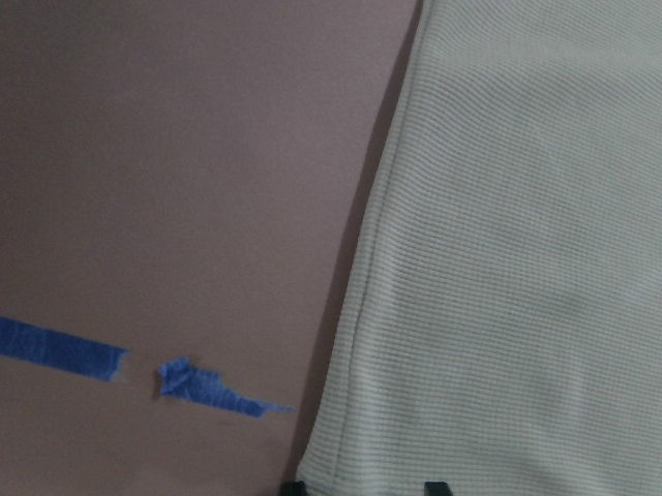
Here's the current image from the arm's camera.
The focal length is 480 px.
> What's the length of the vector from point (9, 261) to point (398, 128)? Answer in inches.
~5.1 inches
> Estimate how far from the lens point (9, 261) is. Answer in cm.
~13.3 centimetres
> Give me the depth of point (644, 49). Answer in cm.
~21.3 centimetres
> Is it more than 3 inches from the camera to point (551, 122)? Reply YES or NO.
YES
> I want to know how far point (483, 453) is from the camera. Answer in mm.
~175 millimetres
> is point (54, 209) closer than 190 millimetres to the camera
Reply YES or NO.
YES
